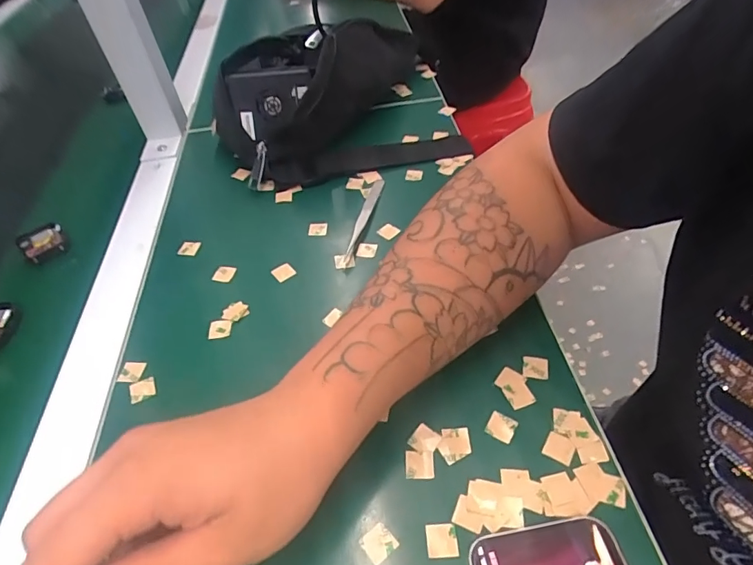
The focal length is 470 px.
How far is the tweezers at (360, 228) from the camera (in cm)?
40.5
